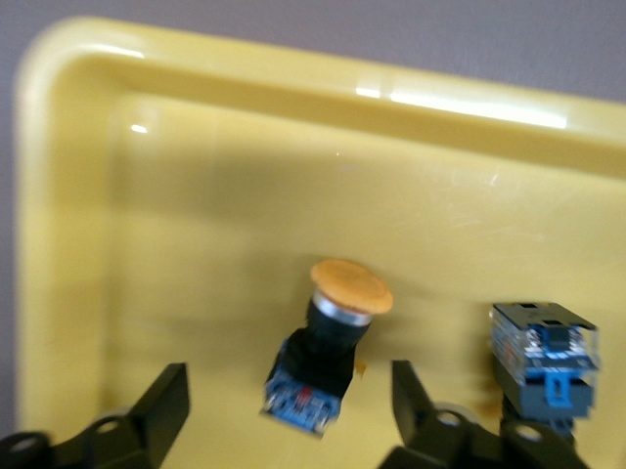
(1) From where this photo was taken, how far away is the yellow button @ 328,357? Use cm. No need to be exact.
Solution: I'd estimate 17 centimeters.
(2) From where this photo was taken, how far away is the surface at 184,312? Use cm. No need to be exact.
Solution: I'd estimate 20 centimeters.
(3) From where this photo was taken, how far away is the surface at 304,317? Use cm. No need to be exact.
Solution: I'd estimate 19 centimeters.
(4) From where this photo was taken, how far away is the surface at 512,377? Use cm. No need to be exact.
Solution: I'd estimate 16 centimeters.
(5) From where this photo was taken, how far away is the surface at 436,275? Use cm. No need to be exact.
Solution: I'd estimate 18 centimeters.
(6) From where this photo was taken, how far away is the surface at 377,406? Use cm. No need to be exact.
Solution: I'd estimate 20 centimeters.
